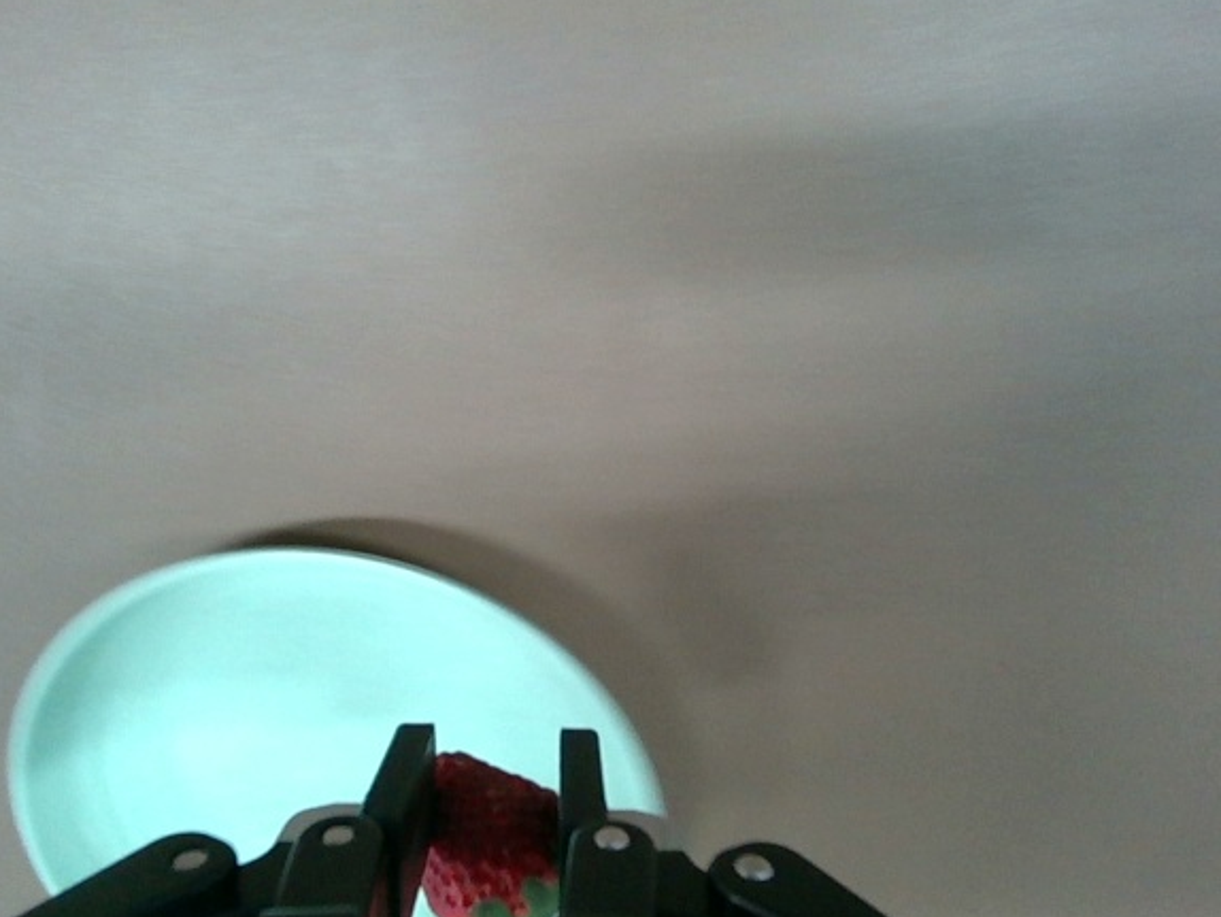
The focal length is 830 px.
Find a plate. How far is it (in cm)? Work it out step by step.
Pixel: (222, 696)
Edge pixels: (10, 739), (584, 666)
Span in pixels = √((584 - 10)² + (739 - 666)²) = 579 px
Actual span ≈ 17.2 cm
Depth = focal length × actual span / span in pixels = 830 × 17.2 / 579 = 24.7 cm
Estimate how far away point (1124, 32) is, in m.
0.19
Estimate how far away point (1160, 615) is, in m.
0.24
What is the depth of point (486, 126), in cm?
20.2
